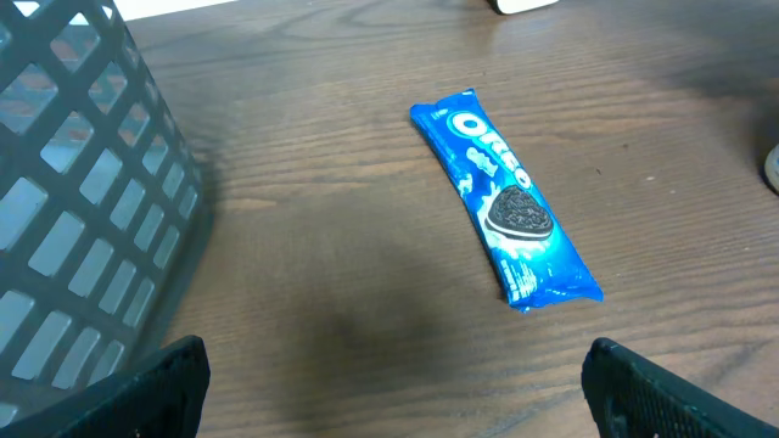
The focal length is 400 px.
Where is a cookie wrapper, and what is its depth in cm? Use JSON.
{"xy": [544, 278], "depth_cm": 24.1}
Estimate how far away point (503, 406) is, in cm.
22.5
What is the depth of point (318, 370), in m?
0.243
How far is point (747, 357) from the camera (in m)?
0.229
